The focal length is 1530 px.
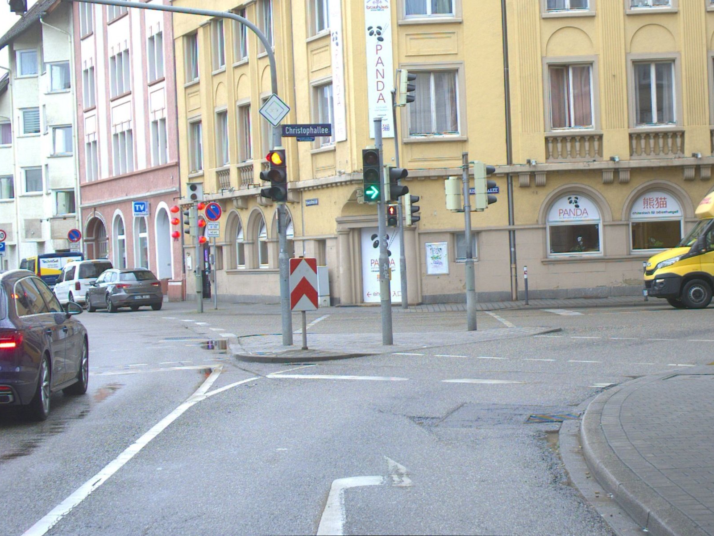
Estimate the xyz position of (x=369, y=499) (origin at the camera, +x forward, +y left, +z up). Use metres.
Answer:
(9.34, -0.08, -1.40)

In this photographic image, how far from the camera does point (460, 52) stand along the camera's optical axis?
4276cm

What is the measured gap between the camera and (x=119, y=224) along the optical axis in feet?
222

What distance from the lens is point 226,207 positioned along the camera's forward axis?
47.2 m

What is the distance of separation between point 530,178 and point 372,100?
4939 mm

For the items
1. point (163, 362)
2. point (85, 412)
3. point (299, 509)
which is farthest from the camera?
point (163, 362)

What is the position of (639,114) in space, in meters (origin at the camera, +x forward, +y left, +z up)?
(42.38, -7.85, 4.23)

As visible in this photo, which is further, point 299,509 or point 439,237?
point 439,237

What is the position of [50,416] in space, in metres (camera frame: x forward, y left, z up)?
(14.09, 2.81, -1.35)

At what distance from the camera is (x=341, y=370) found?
19.3 metres

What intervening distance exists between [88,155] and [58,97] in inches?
275

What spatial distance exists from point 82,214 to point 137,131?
9145mm

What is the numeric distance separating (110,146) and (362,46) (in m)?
28.7

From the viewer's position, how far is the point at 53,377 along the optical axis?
14.1 m

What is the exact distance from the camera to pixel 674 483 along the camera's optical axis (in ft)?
30.5

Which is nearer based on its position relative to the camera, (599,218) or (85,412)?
(85,412)

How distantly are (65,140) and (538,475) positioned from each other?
69.1 m

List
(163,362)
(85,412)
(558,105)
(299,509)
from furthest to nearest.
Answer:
(558,105)
(163,362)
(85,412)
(299,509)

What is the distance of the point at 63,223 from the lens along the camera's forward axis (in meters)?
78.2

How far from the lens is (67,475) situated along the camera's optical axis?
10475 millimetres

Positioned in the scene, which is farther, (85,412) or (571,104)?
(571,104)

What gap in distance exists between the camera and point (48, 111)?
79169mm

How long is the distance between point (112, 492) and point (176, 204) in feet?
168
